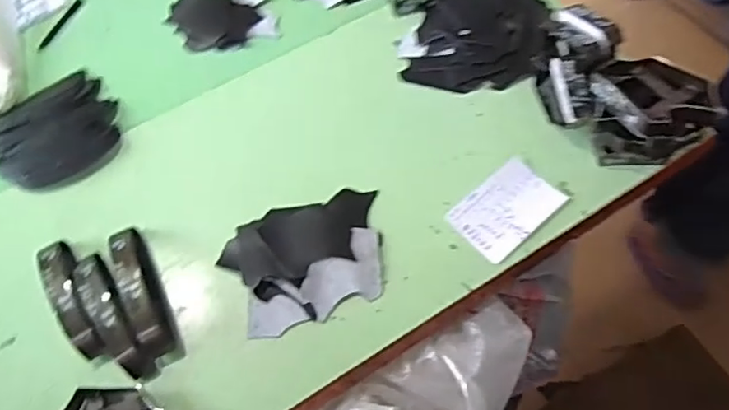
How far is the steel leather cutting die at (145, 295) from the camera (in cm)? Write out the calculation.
Edge pixels: (118, 232), (168, 361)
True size ≈ 18.8 cm
Apparent size = √((168 − 118)² + (361 − 232)²) = 138 px
Focal length ≈ 580 px
Depth = focal length × true size / apparent size = 580 × 18.8 / 138 = 79.0 cm
